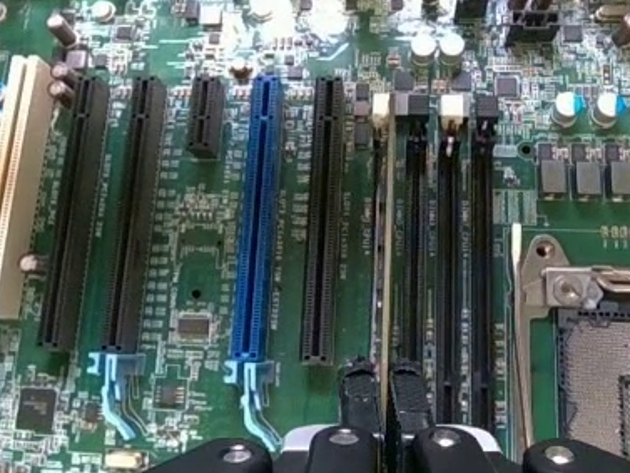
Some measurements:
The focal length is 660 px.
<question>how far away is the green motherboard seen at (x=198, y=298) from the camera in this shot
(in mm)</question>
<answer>Around 207 millimetres.</answer>
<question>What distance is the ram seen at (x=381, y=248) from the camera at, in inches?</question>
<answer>Roughly 7.9 inches.</answer>
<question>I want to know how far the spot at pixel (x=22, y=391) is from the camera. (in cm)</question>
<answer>Looks like 20.6 centimetres.</answer>
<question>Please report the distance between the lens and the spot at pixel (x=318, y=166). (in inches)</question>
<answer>It's 8.1 inches away.</answer>
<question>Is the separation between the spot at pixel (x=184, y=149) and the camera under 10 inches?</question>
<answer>yep</answer>
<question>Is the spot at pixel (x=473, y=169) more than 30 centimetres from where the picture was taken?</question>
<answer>nope</answer>
